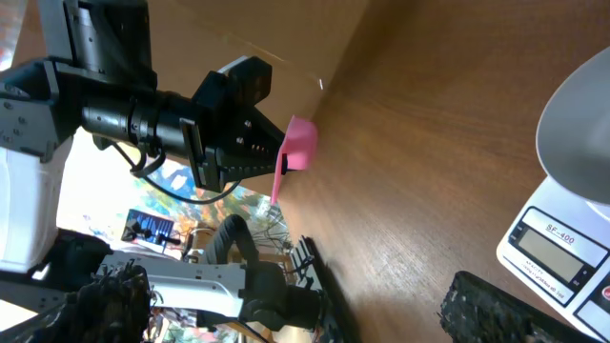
Operator check: the display at (551, 255) left or right of TCP?
Right.
How far ahead of the fingertips, along the approach axis, is the display at (551, 255), in cm?
13.4 cm.
